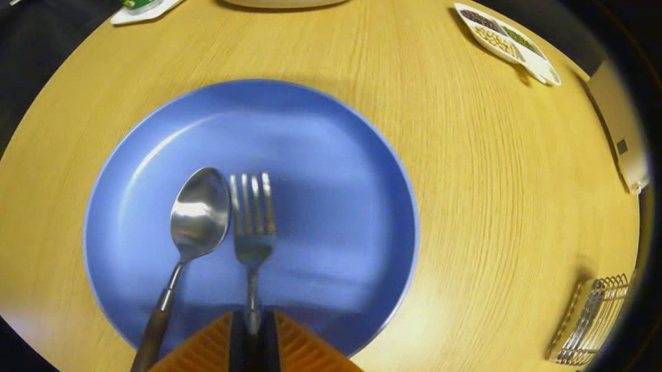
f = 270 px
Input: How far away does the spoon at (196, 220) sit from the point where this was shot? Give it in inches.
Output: 6.1
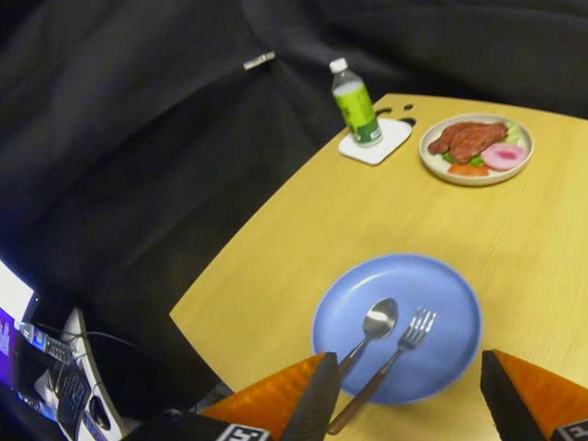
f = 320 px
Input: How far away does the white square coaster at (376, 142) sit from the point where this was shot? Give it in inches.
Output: 25.0
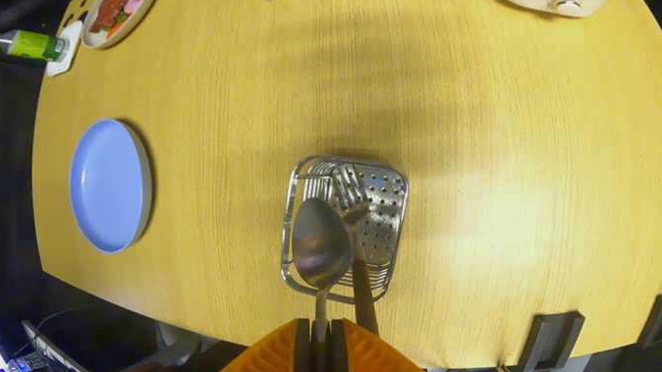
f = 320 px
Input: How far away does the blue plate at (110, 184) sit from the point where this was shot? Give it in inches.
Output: 15.8
